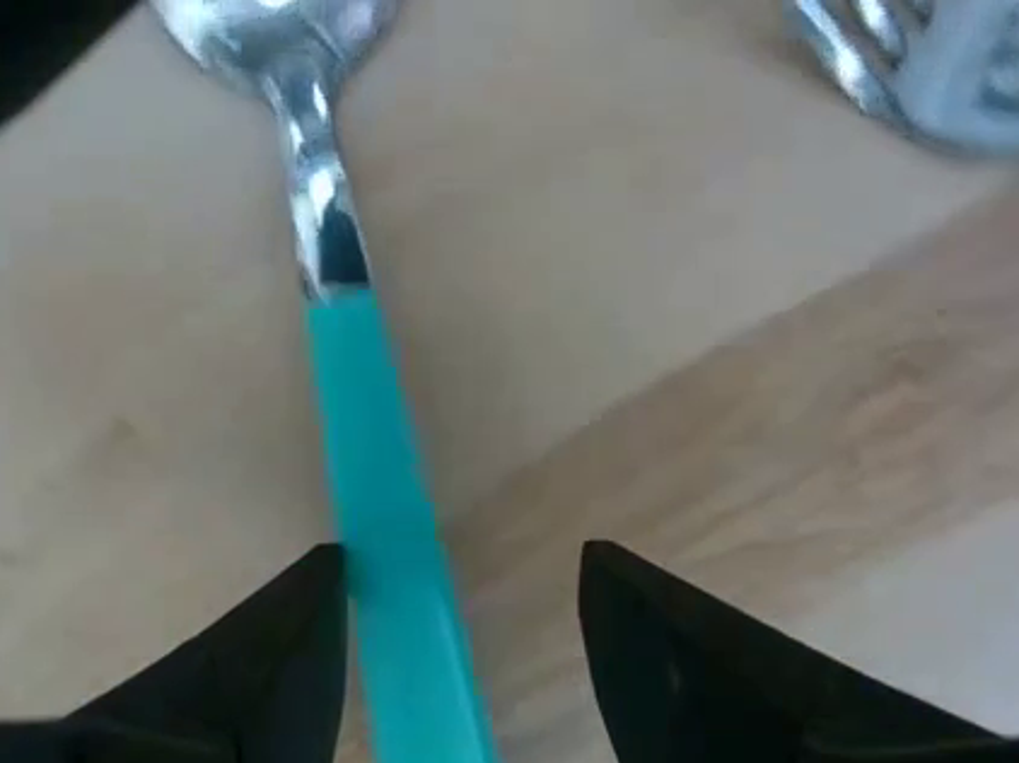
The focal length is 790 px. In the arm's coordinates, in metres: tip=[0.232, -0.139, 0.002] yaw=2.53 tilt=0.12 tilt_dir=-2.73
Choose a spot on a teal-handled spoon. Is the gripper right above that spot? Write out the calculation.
Teal-handled spoon: at (377, 484)
Going straight down, the gripper lands at: (456, 533)
Offset right in the image: about -0.014 m
Offset up in the image: about 0.012 m
Image right, in the arm's axes = (cos(yaw), sin(yaw)) = (cos(2.53), sin(2.53)) = (-0.819, 0.574)
Image up, in the arm's axes = (-sin(yaw), cos(yaw)) = (-0.574, -0.819)
Move = offset right * image right + offset up * image up = -0.014 * (-0.819, 0.574) + 0.012 * (-0.574, -0.819) = (0.005, -0.018) m
Target = tip + move = (0.232, -0.139) + (0.005, -0.018) = (0.237, -0.157) m
Distance to move = sqrt(0.005^2 + (-0.018)^2) = 0.019 m
Lined up (within 0.02 m)? 0.019 < 0.02, so yes
